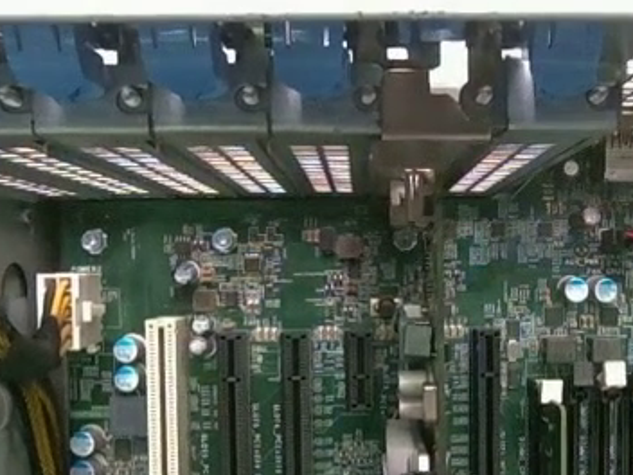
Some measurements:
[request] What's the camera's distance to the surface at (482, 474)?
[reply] That's 22.3 cm.
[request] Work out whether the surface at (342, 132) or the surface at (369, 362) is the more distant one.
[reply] I think the surface at (369, 362).
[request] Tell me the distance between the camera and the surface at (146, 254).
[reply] 23.8 cm.
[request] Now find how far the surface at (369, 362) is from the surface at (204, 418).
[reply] That's roughly 5.7 cm.
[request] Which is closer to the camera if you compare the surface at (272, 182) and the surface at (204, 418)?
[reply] The surface at (272, 182) is closest.
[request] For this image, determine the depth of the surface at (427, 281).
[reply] I'd say 23.0 cm.
